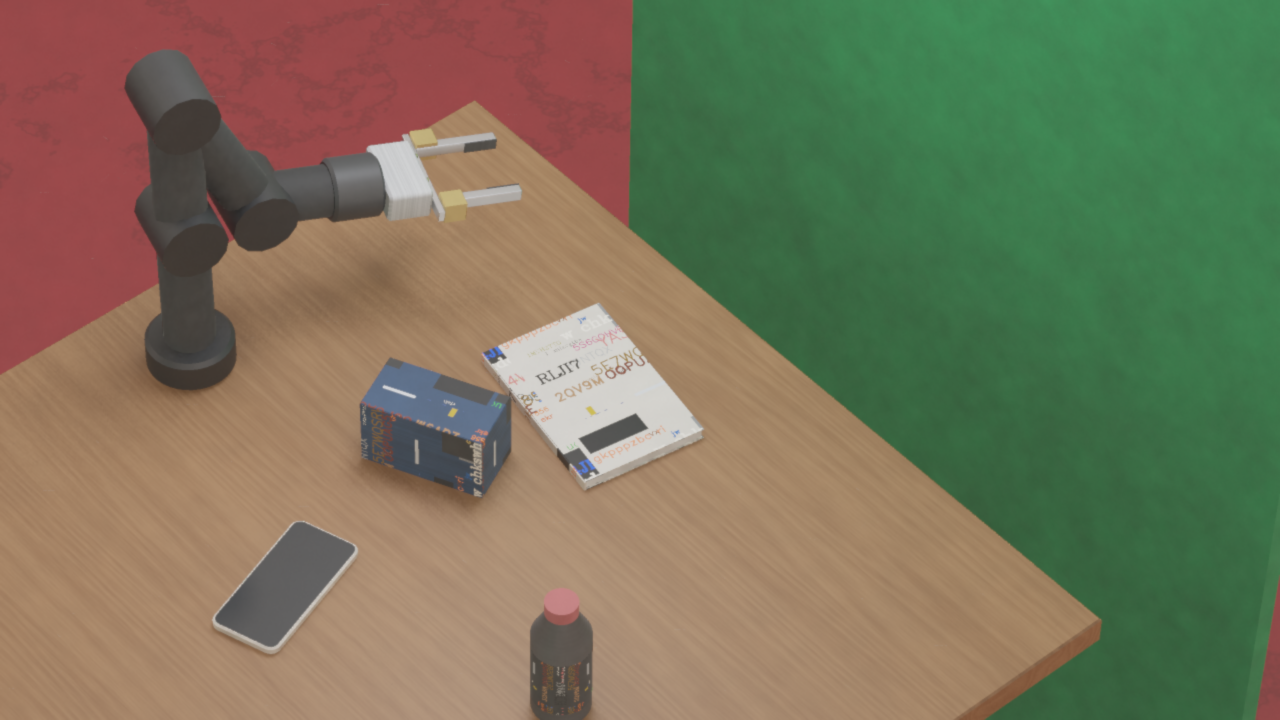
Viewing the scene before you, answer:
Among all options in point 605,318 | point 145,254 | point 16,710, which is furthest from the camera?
point 145,254

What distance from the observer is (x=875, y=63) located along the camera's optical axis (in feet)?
14.93

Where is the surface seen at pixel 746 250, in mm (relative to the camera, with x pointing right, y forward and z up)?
(107, 4908, 110)

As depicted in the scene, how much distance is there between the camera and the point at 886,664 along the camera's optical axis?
4259 mm

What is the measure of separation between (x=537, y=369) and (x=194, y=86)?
45.4cm

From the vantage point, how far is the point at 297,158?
570.3 centimetres

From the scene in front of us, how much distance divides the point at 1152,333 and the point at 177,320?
0.88 metres

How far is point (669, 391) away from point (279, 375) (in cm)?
35.9

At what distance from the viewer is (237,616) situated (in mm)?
4275

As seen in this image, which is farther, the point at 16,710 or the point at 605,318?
the point at 605,318

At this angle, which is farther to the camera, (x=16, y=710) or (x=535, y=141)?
(x=535, y=141)

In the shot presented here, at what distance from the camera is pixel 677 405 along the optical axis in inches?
175.19

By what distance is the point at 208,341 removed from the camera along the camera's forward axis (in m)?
4.46

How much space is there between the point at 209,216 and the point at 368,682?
44.5cm

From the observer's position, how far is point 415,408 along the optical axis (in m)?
4.36

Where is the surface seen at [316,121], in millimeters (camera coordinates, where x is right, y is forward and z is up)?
(-380, 5746, 280)

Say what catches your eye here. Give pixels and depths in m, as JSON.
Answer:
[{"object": "phone", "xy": [285, 587], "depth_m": 4.299}, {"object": "bottle", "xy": [561, 659], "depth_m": 4.142}]

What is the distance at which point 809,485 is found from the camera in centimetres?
440.1
